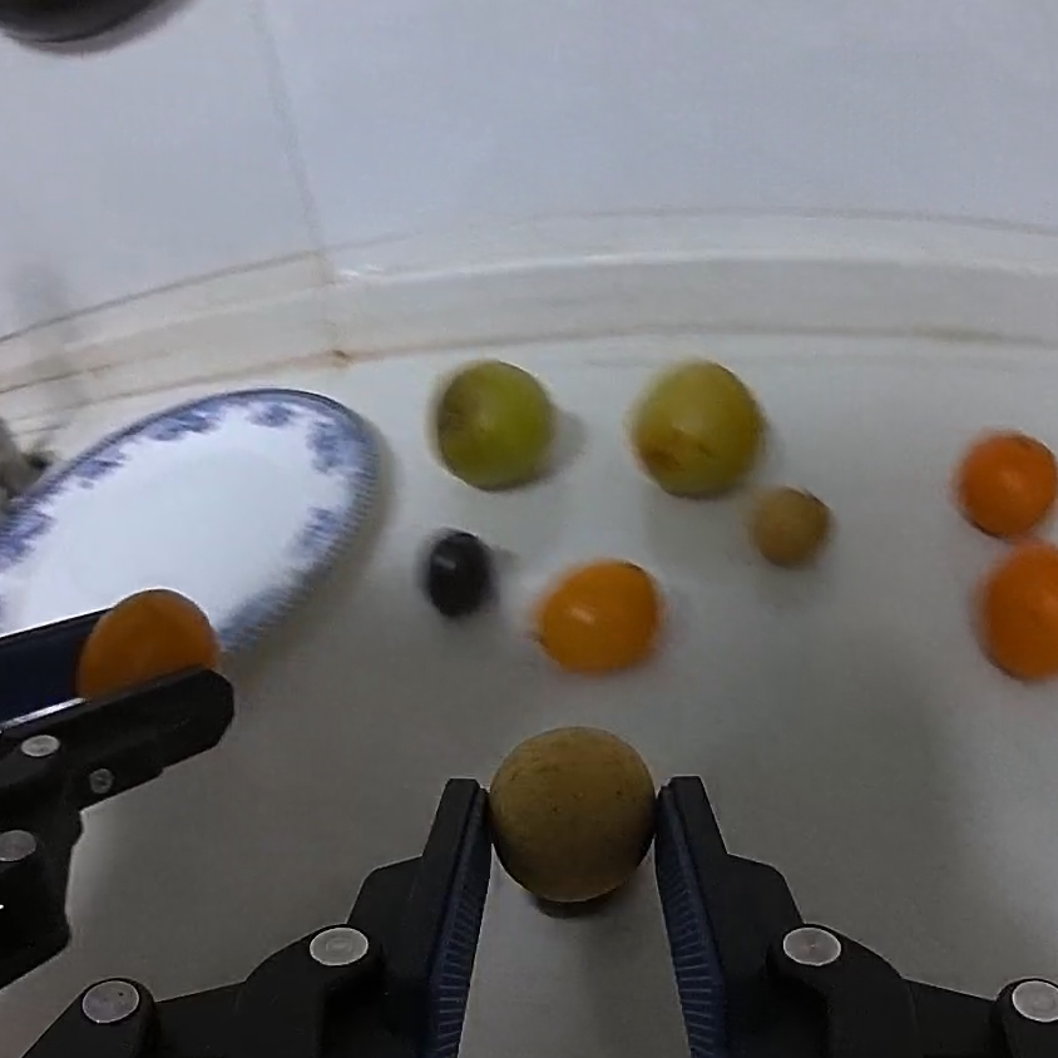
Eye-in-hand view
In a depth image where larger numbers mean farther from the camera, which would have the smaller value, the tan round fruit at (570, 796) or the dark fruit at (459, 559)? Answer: the tan round fruit
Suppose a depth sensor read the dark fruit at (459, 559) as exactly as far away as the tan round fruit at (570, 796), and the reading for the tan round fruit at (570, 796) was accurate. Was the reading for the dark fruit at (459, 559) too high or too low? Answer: too low
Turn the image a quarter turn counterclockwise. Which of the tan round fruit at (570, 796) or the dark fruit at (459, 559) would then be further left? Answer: the dark fruit
